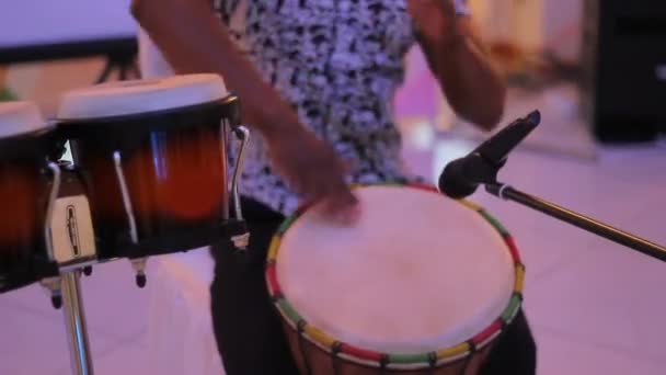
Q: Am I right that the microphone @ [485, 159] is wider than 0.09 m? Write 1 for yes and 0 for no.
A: 0
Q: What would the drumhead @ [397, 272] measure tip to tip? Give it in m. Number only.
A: 0.28
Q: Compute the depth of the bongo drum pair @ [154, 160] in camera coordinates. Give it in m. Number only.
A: 1.27
